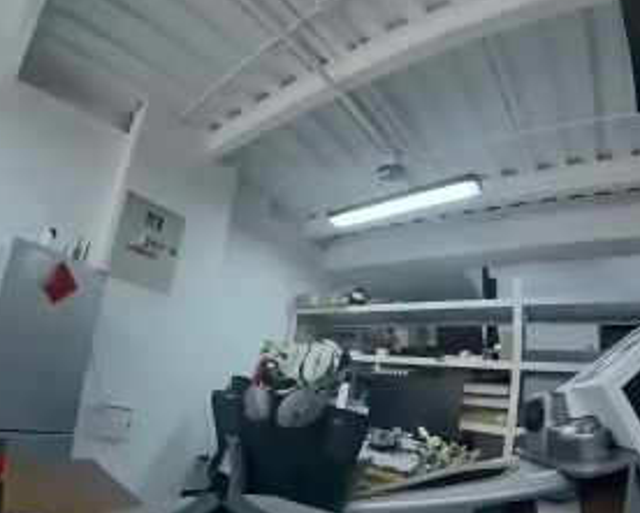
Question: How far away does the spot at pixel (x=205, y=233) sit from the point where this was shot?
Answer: 257.6 cm.

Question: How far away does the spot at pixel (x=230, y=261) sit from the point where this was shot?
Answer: 297.9 cm.

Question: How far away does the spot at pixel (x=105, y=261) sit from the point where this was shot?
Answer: 186.9 cm.

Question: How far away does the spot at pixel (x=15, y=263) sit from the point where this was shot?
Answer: 111.2 cm.

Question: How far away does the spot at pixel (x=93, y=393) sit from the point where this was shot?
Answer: 163.3 cm.

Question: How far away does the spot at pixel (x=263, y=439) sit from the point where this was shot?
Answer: 117.2 cm.

